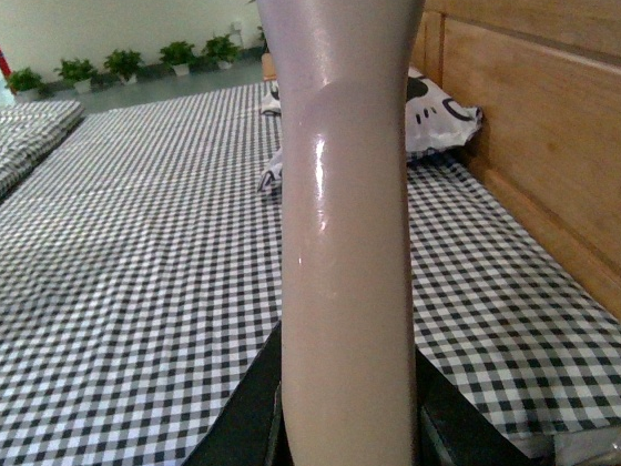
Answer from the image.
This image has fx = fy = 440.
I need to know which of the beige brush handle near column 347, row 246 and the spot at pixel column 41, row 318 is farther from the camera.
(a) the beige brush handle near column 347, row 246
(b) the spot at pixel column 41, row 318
b

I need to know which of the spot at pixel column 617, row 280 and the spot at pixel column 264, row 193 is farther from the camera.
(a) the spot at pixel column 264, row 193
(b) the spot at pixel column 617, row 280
a

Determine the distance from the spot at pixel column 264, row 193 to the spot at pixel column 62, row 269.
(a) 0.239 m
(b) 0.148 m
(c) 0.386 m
c

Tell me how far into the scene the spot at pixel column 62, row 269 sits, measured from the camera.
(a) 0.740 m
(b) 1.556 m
a

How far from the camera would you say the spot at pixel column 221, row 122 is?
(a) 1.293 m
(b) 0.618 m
a

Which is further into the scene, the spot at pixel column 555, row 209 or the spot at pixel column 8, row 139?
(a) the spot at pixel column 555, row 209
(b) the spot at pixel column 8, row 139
b

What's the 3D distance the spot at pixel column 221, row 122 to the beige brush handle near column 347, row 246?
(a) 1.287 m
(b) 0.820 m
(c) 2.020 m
a

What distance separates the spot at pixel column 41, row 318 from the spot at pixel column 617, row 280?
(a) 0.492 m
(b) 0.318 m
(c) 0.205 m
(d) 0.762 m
d

